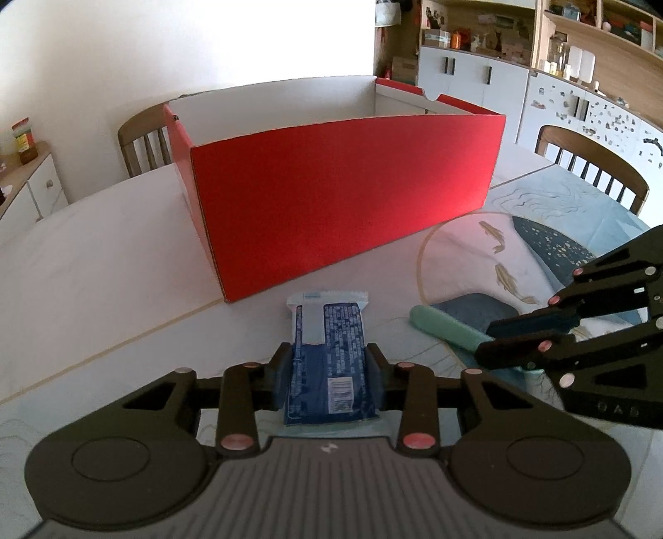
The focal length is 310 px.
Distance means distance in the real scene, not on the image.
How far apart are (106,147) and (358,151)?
3.287 ft

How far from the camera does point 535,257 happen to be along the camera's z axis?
0.246 meters

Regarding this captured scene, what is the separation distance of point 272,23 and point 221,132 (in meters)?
0.888

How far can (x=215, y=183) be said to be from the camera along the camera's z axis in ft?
0.472

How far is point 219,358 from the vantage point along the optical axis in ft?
0.559

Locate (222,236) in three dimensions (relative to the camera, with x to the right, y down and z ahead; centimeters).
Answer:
(-5.9, -2.2, 16.6)

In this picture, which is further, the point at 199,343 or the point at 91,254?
the point at 91,254

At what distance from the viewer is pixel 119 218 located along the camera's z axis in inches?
11.41

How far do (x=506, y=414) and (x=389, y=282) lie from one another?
159mm

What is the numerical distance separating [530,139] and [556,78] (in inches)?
20.09

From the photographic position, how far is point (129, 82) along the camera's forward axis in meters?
0.679

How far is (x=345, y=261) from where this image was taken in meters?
0.236

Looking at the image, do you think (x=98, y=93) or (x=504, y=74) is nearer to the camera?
(x=98, y=93)

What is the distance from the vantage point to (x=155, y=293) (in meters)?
0.207

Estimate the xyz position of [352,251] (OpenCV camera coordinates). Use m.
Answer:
(0.018, -0.019, 0.234)

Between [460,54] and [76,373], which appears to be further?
[460,54]

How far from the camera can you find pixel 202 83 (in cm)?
82.8

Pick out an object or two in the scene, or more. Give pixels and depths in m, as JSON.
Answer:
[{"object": "red box", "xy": [332, 187], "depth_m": 0.184}]
